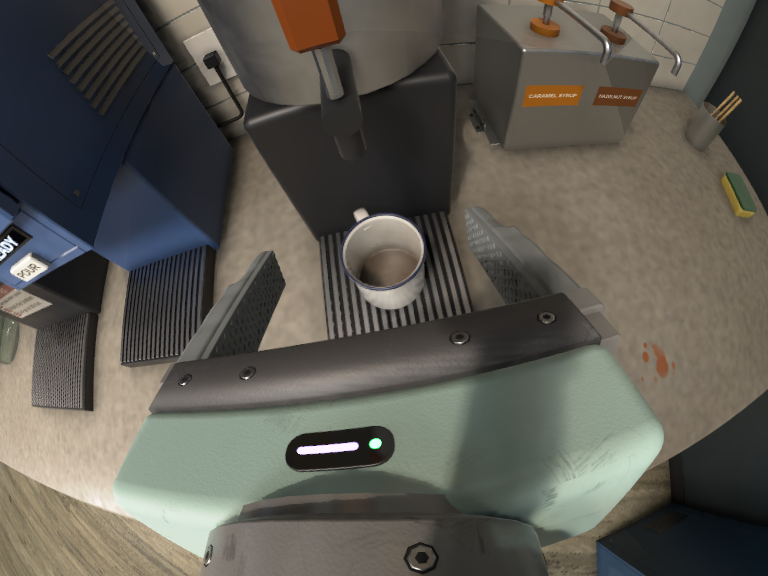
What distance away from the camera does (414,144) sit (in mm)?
312

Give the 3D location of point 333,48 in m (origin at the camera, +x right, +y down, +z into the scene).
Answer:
(-0.036, -0.170, 0.188)

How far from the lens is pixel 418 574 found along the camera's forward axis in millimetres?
26

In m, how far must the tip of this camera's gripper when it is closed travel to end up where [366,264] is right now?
0.229

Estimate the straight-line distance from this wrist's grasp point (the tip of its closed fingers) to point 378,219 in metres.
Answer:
0.173

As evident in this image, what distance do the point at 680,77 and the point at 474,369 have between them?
3.420 ft

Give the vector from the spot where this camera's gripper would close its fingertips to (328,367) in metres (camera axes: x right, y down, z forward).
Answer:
(-0.005, 0.041, -0.115)

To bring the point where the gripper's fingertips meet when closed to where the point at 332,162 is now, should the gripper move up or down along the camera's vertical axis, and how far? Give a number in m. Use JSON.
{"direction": "up", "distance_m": 0.106}

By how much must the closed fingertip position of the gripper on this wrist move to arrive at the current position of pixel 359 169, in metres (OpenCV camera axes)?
(-0.019, -0.104, 0.151)

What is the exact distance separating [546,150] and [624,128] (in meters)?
0.171

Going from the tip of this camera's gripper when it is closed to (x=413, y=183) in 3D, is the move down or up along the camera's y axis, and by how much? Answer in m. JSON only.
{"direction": "up", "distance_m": 0.100}

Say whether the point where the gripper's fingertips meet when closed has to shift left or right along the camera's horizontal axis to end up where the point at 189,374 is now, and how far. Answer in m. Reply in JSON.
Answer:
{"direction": "left", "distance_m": 0.045}

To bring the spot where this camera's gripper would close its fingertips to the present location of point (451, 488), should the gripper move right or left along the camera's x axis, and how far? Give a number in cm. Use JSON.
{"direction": "right", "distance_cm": 1.7}

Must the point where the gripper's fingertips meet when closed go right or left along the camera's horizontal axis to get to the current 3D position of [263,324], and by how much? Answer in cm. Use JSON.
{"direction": "left", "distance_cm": 5.1}

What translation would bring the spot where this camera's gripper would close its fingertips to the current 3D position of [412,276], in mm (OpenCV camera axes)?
(35, 12, 131)

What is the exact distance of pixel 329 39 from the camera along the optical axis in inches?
4.79

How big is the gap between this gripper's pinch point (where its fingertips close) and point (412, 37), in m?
0.179

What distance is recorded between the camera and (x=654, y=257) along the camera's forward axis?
0.389m

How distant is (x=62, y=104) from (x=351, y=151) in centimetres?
31.1

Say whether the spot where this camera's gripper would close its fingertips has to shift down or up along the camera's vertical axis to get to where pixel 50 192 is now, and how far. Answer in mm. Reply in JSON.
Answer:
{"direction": "up", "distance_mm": 62}
